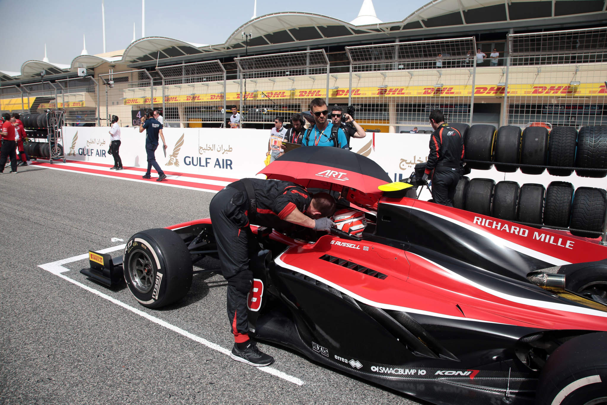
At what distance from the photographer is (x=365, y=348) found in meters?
2.21

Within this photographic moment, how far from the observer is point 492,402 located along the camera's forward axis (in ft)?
6.18

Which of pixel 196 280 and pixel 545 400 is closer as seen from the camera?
pixel 545 400

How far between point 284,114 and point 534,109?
240 inches

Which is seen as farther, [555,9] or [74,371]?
[555,9]

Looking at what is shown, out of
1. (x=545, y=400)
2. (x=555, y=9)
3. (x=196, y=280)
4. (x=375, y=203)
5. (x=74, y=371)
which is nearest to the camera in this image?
(x=545, y=400)

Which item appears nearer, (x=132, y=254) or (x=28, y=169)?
(x=132, y=254)

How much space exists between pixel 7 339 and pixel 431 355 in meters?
2.93

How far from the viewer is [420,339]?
2.08 meters

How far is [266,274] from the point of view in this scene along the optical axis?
9.05 ft

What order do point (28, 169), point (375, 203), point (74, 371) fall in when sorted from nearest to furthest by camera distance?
point (74, 371) < point (375, 203) < point (28, 169)

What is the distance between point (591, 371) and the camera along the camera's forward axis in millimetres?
1585

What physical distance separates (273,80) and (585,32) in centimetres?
711

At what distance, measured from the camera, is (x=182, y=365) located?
2.52 meters

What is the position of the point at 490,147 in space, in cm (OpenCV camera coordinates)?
(265, -77, 538)

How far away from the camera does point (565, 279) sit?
270cm

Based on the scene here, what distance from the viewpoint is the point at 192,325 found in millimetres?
3023

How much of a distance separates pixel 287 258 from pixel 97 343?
1.50m

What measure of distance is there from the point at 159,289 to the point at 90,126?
48.4ft

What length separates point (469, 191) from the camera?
207 inches

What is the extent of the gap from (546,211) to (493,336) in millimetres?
3664

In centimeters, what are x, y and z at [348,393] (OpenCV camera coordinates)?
(27, 115, 228)

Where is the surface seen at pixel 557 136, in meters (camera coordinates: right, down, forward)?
(3.33, -0.86, 4.97)
